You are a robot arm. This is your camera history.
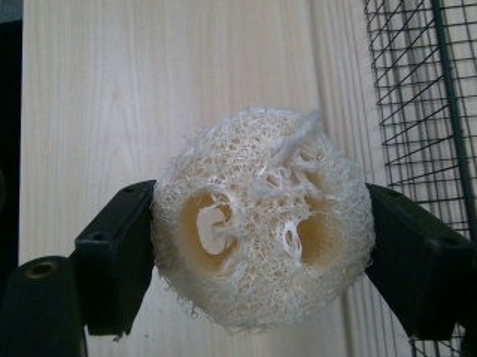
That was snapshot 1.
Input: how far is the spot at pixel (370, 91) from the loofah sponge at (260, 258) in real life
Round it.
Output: 19 cm
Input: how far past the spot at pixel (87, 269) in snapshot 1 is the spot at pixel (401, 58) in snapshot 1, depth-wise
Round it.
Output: 16 cm
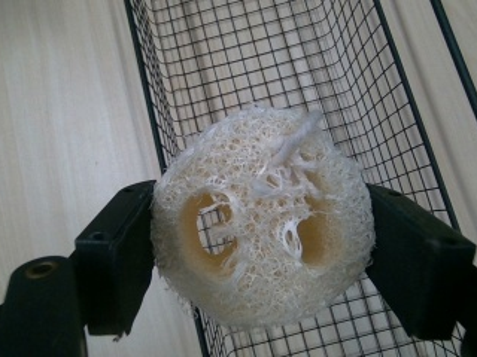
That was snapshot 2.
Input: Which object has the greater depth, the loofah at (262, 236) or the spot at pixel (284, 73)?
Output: The spot at pixel (284, 73)
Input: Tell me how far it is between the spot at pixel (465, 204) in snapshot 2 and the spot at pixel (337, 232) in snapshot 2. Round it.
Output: 23 cm
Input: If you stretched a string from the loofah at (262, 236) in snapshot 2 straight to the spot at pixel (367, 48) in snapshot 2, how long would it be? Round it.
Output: 26 cm
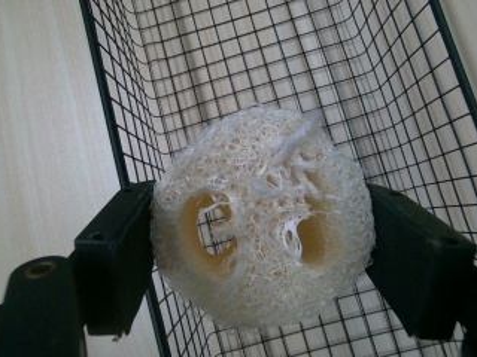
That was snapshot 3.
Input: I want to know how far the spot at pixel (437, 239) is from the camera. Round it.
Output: 7 cm
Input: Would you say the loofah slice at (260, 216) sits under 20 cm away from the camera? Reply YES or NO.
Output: YES
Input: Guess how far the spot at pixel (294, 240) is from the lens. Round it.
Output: 7 cm
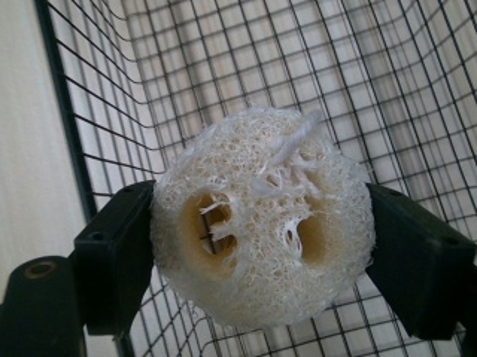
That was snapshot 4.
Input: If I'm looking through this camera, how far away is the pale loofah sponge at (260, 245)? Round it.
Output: 7 cm
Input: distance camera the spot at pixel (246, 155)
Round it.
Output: 7 cm
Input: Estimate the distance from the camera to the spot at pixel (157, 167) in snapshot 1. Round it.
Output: 22 cm
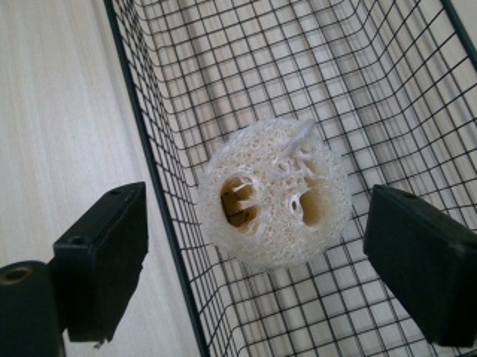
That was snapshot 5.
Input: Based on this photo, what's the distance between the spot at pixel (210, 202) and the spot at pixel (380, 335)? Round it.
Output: 14 cm
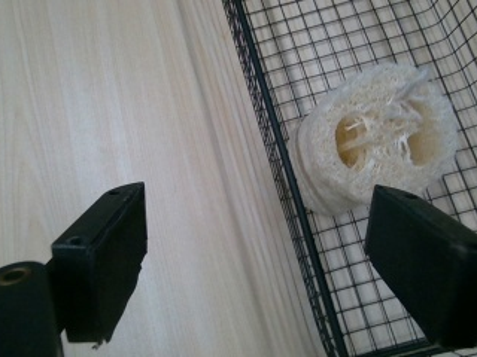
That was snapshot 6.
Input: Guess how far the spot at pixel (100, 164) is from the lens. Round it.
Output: 23 cm
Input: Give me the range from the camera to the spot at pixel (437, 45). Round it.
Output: 24 cm
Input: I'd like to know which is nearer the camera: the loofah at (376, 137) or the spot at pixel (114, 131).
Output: The loofah at (376, 137)
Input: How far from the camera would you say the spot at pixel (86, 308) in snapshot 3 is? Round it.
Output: 7 cm
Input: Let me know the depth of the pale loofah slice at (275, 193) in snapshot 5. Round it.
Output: 13 cm
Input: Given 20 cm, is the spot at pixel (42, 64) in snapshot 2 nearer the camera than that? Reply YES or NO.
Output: NO
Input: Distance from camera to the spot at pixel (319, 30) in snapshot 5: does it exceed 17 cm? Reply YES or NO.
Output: YES
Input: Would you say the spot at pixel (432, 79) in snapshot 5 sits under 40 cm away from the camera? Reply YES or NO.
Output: YES
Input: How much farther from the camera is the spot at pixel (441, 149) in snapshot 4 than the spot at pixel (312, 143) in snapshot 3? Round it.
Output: 9 cm
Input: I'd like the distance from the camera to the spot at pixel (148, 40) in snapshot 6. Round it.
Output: 25 cm
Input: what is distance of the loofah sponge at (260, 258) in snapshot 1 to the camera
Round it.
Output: 7 cm
